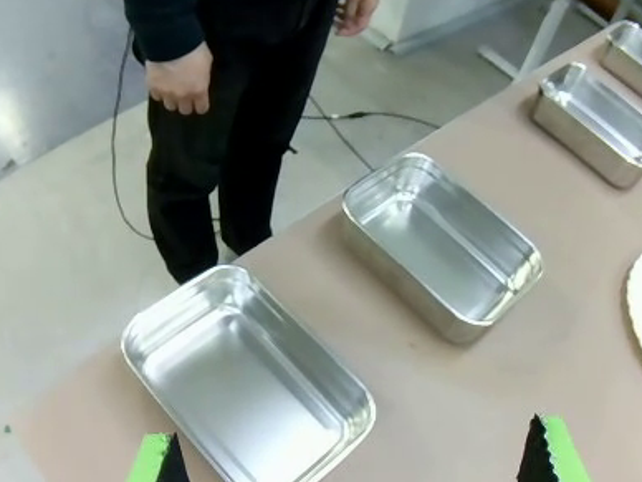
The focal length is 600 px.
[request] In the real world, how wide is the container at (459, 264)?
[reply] 188 mm
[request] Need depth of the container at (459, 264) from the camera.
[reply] 603 mm
